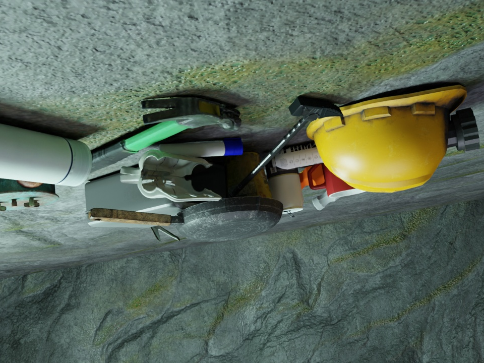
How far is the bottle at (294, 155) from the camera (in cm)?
87.4
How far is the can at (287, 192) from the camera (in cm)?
92.1
